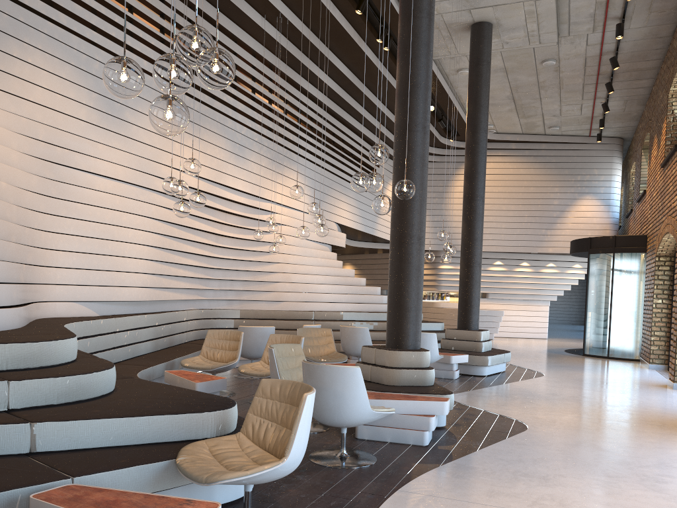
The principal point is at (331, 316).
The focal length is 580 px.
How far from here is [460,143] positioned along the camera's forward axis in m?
17.5

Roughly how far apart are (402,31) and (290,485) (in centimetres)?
475

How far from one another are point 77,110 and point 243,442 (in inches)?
186

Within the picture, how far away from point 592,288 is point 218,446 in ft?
40.4

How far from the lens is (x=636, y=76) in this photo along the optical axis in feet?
41.0

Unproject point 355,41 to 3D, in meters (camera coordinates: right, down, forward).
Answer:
(0.42, -4.92, 10.40)

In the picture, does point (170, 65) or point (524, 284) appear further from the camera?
point (524, 284)

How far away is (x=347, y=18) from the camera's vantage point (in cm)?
992

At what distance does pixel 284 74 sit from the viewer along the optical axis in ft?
34.9

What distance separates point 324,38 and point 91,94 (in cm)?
522

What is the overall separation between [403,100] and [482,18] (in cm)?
511

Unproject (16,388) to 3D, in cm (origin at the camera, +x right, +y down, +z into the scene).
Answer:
(-176, 40, 326)

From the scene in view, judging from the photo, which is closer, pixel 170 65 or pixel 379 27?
pixel 170 65

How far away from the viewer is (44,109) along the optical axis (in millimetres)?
5915

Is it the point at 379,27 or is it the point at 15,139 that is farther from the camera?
the point at 379,27

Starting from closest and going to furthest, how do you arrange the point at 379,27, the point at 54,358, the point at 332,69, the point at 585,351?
the point at 54,358
the point at 379,27
the point at 332,69
the point at 585,351

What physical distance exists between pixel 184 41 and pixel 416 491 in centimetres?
291

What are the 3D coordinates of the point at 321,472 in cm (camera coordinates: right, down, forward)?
(-7, 111, 415)

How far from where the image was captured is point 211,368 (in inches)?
264

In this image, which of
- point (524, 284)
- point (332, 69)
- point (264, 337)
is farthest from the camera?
point (524, 284)

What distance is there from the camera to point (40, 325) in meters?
4.99

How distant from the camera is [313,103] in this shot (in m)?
12.0

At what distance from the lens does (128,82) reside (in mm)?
2396
